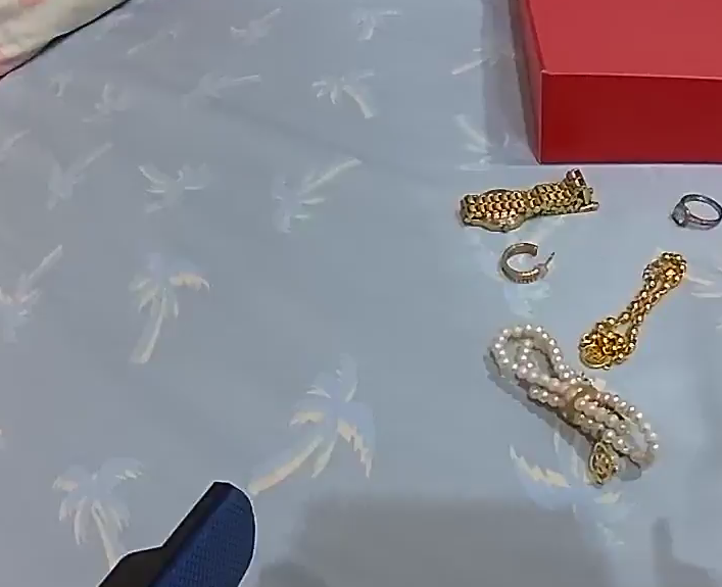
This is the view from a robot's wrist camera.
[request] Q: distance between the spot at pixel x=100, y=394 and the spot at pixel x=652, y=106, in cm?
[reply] 25.8 cm
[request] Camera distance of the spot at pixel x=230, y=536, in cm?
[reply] 10.4 cm
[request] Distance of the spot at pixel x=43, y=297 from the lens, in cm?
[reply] 27.7 cm
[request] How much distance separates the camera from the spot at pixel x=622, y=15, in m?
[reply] 0.362 m
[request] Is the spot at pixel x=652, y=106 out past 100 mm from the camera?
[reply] yep
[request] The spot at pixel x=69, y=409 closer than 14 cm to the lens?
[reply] nope
